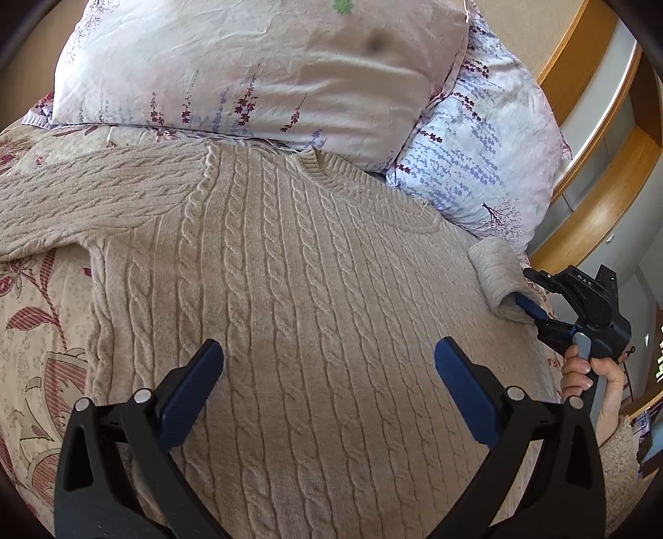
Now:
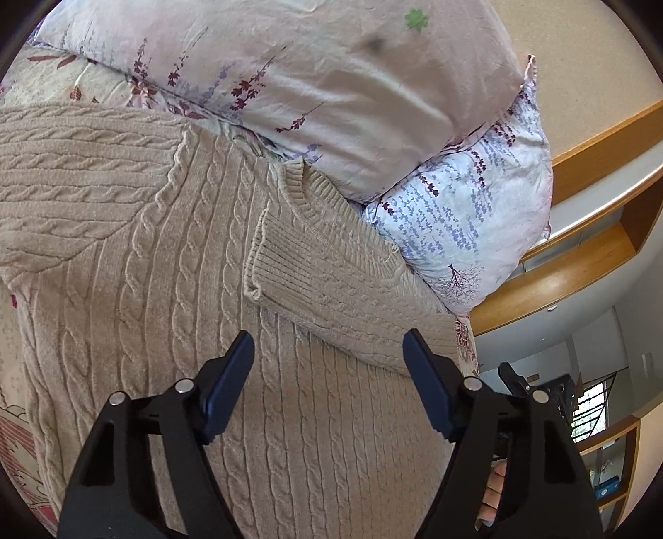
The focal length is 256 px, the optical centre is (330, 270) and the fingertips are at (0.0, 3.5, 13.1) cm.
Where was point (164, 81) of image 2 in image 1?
[179, 120]
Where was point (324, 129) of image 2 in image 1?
[318, 115]
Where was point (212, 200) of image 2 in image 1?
[244, 183]
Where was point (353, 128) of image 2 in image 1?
[340, 106]
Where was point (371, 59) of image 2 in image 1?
[326, 48]
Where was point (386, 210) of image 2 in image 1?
[403, 170]
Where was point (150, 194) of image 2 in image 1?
[192, 186]
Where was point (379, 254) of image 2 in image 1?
[412, 210]
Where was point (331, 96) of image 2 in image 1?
[310, 87]
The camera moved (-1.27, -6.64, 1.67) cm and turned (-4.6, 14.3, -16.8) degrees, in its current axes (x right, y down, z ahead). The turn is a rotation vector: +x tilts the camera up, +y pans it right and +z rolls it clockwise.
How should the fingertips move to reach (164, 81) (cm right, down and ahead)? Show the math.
In image 1: (179, 120)
Lens distortion: too large to triangulate
Estimated depth ≈ 13.5 cm
Right of the camera ≈ -14.0 cm
Down from the camera ≈ -16.1 cm
Offset = (right, down, depth) - fingertips = (-14.0, -16.1, 13.5) - (0.0, 3.5, 13.1) = (-14.0, -19.6, 0.4) cm
Would the fingertips close on that exact spot? no
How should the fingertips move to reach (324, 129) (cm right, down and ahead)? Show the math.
In image 1: (318, 115)
Lens distortion: too large to triangulate
Estimated depth ≈ 21.3 cm
Right of the camera ≈ -0.5 cm
Down from the camera ≈ -13.2 cm
Offset = (right, down, depth) - fingertips = (-0.5, -13.2, 21.3) - (0.0, 3.5, 13.1) = (-0.5, -16.7, 8.2) cm
Would the fingertips close on that exact spot? no
